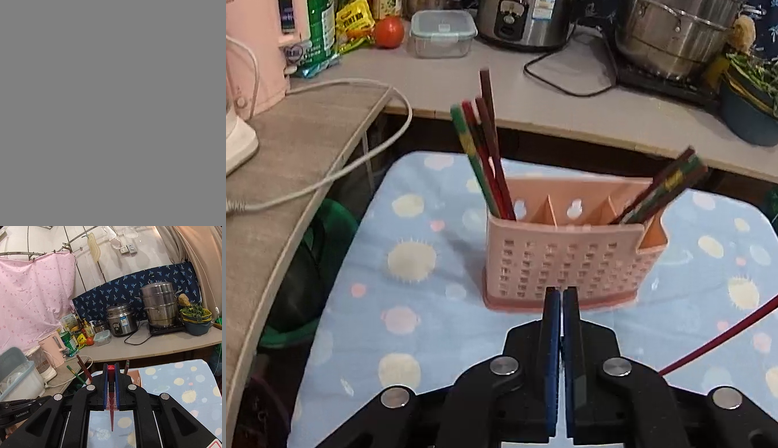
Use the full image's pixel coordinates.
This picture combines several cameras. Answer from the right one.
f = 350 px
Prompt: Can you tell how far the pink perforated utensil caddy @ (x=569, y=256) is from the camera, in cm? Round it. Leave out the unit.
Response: 32

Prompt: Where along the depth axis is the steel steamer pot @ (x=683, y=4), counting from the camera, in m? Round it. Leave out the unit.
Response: 0.55

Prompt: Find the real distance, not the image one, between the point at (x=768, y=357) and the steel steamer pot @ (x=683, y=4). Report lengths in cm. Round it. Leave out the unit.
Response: 68

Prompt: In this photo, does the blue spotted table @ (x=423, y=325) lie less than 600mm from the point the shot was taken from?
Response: Yes

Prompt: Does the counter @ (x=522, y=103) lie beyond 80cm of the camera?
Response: No

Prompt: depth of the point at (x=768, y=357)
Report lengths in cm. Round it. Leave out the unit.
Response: 34

